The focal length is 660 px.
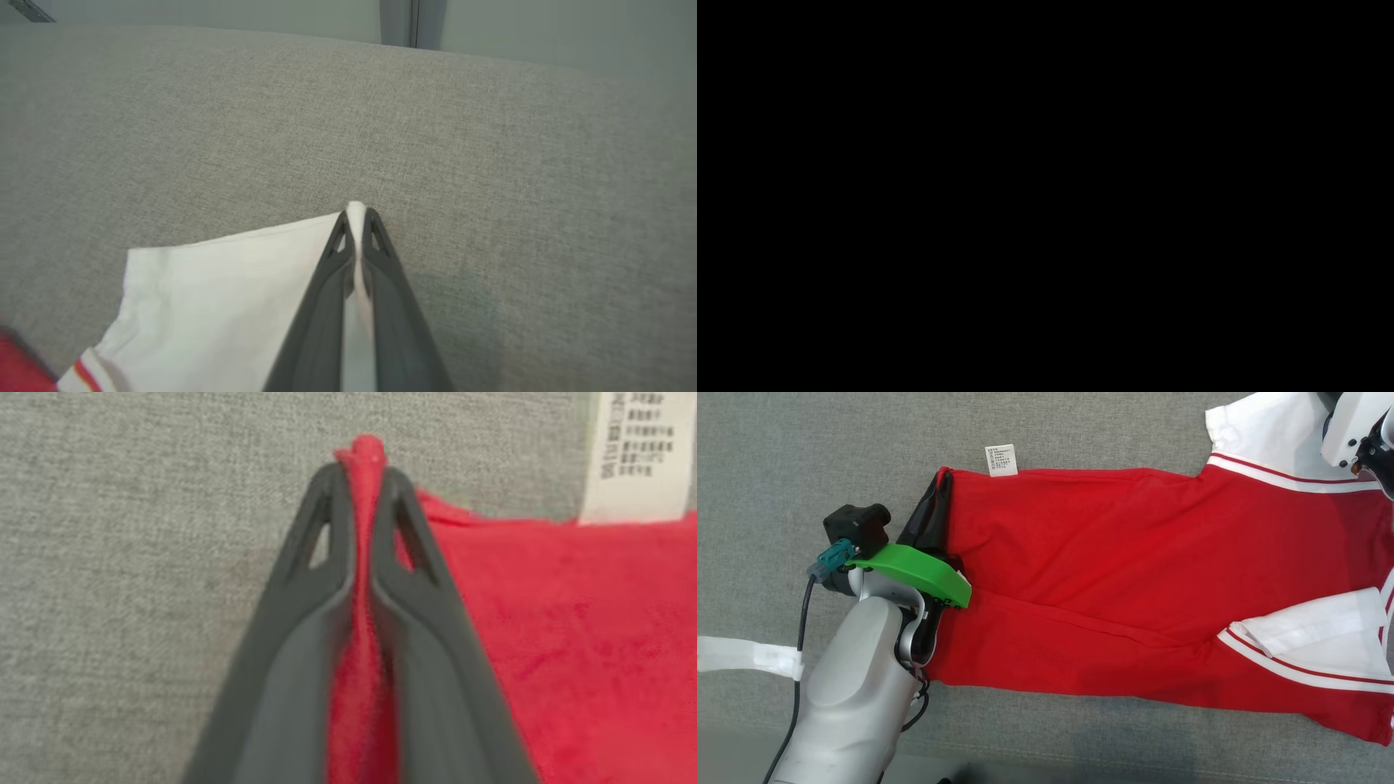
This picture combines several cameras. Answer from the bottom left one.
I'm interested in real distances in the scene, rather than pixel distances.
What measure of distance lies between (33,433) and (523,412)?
11.7 cm

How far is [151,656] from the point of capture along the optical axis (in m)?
0.113

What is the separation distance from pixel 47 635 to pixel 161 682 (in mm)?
21

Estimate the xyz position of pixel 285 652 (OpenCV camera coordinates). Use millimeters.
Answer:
(-7, 7, 73)

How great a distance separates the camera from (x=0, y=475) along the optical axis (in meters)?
0.122

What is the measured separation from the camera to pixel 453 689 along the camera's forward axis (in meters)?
0.071

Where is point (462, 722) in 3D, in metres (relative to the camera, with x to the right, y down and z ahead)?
(0.011, 0.013, 0.069)

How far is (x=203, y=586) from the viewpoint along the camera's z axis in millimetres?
121

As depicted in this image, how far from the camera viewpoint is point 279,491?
0.441 ft

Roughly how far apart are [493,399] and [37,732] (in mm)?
127

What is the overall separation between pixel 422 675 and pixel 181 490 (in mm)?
75

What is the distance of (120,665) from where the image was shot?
0.111m

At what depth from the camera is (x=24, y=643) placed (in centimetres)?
10.9

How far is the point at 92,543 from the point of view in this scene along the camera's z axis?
4.71 inches

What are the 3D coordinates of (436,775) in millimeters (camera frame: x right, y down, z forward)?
(8, 17, 67)

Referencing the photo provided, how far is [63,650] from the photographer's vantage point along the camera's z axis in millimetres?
110

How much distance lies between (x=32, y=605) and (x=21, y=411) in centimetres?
4.5

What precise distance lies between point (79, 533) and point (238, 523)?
30 millimetres
